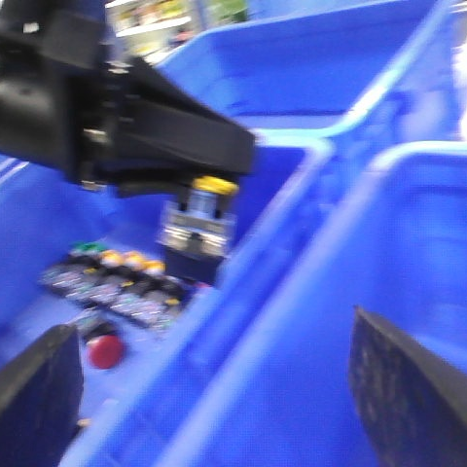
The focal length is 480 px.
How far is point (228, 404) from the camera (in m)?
0.223
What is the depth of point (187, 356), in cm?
27.3
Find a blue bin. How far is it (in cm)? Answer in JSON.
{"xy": [418, 248], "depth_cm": 35.7}
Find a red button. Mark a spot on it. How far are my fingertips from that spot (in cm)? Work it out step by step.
Where the fingertips would meet: pixel (215, 352), depth ≈ 11.7 cm
Red button: pixel (105, 350), depth ≈ 49.2 cm
Ahead = object depth - fingertip depth = 49.2 - 11.7 = 37.5 cm
Right of the fingertips ≈ -11.1 cm
Down from the fingertips ≈ 9.9 cm
Total distance = √(ahead² + right² + down²) = √(37.5² + (-11.1)² + 9.9²) = 40.3 cm
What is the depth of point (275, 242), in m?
0.320
